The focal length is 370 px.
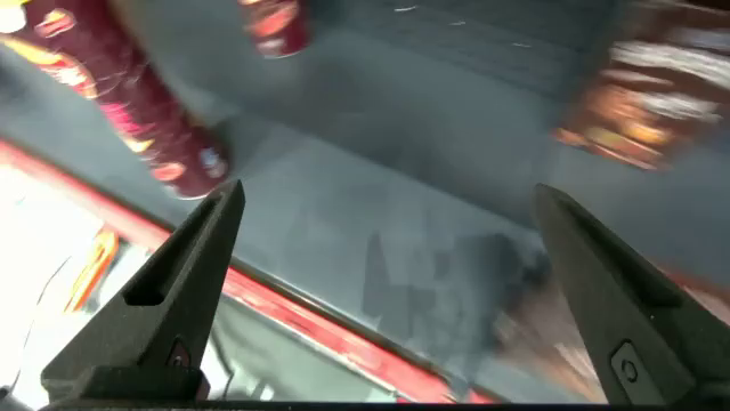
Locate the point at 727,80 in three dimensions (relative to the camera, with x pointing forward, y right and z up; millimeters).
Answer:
(257, 253, 84)

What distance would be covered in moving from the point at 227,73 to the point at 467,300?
0.360 meters

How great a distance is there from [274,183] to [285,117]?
0.267ft

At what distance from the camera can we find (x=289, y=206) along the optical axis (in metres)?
0.358

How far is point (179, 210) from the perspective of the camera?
355mm

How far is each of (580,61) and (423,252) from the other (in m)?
0.276

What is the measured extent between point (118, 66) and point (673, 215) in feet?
1.518

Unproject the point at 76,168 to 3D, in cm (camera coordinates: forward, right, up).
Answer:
(37.8, -29.7, 3.3)

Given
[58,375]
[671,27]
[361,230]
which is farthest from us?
[361,230]

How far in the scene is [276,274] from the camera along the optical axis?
33.1 cm

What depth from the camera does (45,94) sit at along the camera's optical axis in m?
0.425

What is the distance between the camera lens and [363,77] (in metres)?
0.423

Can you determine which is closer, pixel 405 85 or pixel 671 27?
pixel 671 27

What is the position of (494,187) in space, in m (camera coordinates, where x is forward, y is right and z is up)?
(0.360, 0.126, 0.013)

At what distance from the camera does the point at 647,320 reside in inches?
2.80

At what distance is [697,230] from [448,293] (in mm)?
239

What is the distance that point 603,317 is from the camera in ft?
0.279

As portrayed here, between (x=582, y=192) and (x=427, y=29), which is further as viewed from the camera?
(x=427, y=29)

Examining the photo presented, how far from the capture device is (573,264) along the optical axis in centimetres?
9.8

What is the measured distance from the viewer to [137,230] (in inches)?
14.07

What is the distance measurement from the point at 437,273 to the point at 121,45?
28.3cm

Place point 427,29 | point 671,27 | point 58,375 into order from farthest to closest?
1. point 427,29
2. point 671,27
3. point 58,375

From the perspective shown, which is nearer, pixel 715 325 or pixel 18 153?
pixel 715 325
